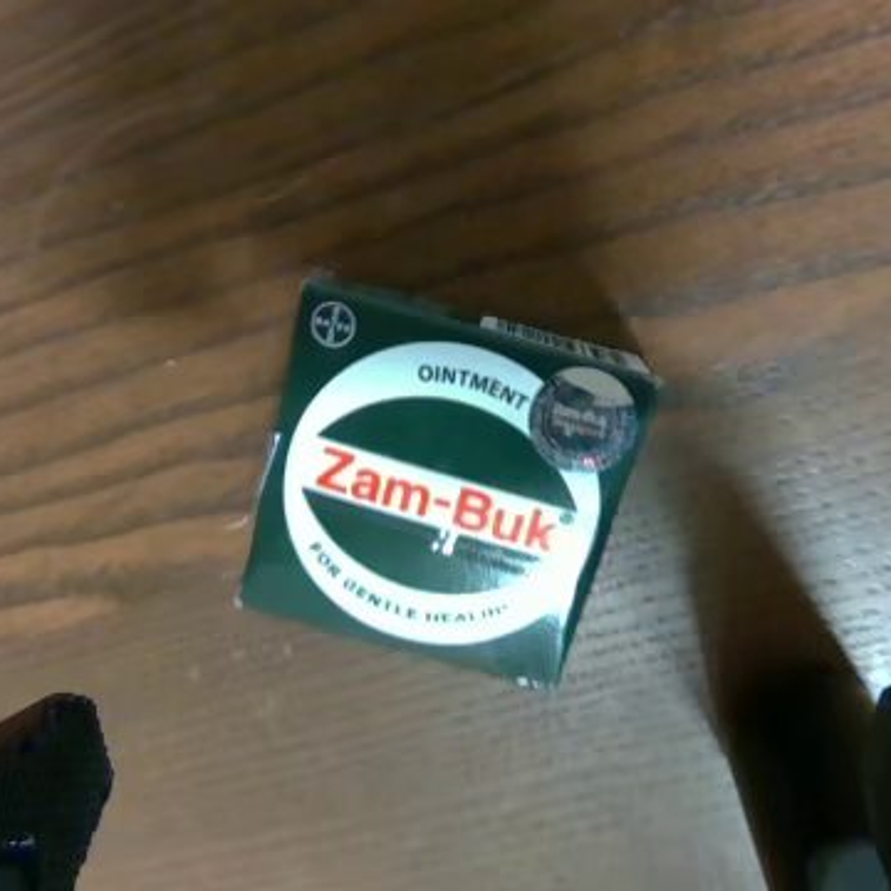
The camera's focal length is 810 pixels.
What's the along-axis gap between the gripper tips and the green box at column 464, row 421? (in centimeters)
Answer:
5.4 cm.
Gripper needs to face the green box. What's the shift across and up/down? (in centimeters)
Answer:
Right by 0.0 cm; up by 1.6 cm.
